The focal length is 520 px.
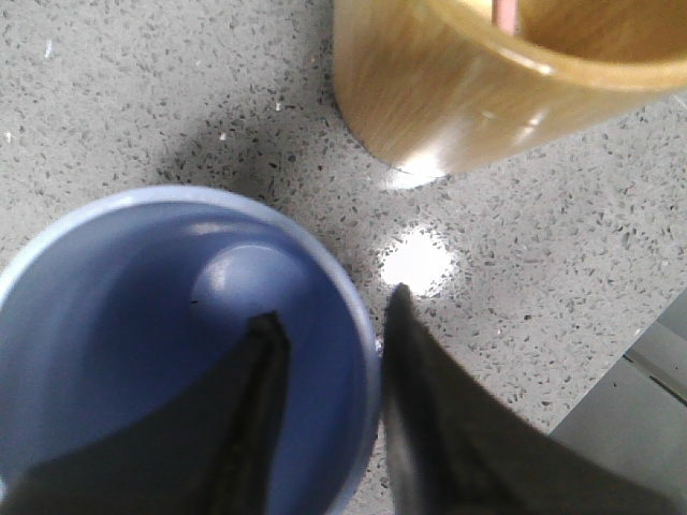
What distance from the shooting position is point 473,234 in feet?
0.676

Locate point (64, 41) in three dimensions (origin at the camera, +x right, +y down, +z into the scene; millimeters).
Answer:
(-105, -72, 200)

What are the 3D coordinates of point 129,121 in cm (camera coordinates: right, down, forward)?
(-8.1, -4.2, 20.1)

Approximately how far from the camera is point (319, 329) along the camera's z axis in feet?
0.609

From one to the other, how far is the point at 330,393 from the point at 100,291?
0.213ft

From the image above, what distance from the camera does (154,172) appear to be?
201mm

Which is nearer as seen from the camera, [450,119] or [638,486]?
[638,486]

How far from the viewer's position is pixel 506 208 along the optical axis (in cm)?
20.6

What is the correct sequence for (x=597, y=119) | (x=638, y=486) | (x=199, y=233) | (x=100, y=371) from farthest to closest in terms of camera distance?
1. (x=199, y=233)
2. (x=100, y=371)
3. (x=597, y=119)
4. (x=638, y=486)

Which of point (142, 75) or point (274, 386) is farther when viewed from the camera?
point (142, 75)

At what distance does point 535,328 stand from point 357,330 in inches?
5.07

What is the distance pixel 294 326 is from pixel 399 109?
0.357 feet

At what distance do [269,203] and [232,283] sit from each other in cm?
3.4

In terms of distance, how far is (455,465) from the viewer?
2.71 inches

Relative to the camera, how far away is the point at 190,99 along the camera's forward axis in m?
0.201

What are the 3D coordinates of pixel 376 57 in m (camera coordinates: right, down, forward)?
(0.006, -0.036, 0.107)

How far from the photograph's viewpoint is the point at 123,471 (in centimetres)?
6.3

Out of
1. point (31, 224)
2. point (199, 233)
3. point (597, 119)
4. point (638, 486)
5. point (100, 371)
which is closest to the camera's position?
point (638, 486)

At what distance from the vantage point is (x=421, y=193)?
0.672 feet

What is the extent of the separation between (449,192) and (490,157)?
0.064 m

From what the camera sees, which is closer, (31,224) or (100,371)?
(100,371)

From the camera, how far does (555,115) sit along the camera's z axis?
9.5cm
